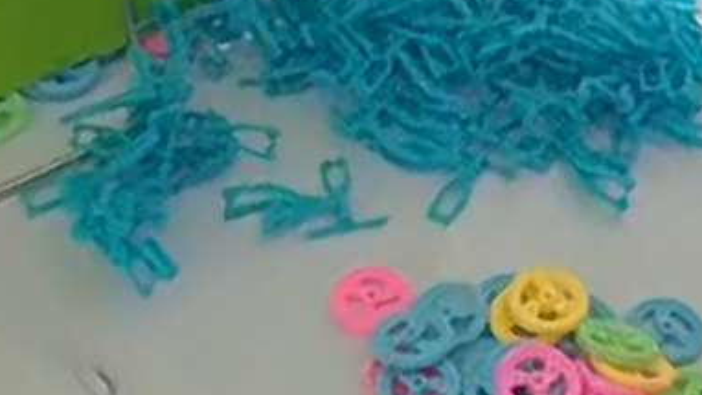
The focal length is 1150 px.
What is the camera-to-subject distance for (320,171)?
493mm

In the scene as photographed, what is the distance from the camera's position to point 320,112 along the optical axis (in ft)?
1.66

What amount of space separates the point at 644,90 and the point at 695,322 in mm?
114

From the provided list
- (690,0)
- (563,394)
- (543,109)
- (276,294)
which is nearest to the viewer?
(563,394)

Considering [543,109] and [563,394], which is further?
[543,109]

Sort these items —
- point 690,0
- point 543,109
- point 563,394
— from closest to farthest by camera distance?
point 563,394, point 543,109, point 690,0

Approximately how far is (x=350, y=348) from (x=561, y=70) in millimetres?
161

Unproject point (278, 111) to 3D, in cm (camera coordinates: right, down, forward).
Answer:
(-3.1, -3.8, 50.7)

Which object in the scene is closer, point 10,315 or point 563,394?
point 563,394

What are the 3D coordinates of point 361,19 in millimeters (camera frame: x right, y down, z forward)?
(5, -80, 515)

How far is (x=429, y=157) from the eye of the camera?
490 millimetres

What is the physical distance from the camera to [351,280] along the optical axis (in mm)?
447

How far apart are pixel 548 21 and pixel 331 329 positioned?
179 mm

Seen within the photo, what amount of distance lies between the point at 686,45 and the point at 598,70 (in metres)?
0.05

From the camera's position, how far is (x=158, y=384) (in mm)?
421

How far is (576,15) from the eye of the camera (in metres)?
0.51

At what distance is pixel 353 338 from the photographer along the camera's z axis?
1.408 ft

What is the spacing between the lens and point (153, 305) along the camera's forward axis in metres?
0.44

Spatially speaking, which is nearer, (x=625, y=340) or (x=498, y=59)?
(x=625, y=340)

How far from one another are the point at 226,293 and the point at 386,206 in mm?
78

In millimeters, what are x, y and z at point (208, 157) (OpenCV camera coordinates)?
(-59, -17, 490)

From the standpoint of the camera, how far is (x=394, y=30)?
20.27 inches
